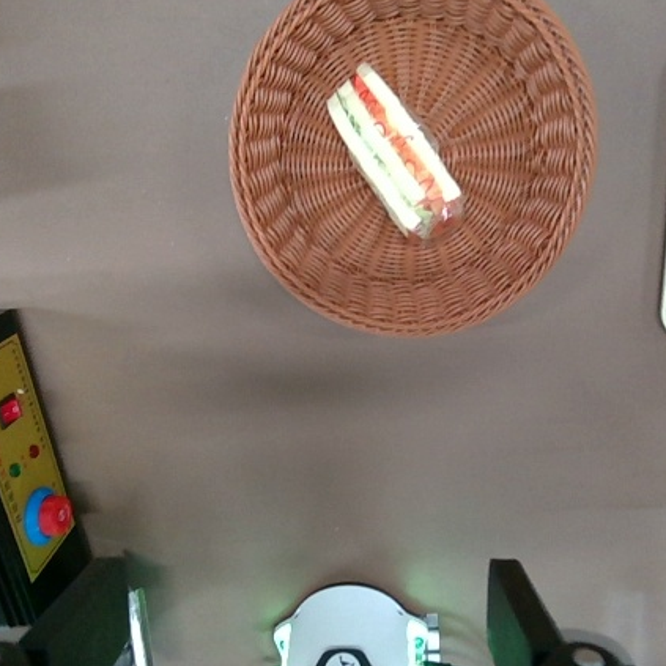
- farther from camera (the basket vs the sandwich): The basket
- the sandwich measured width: 53 mm
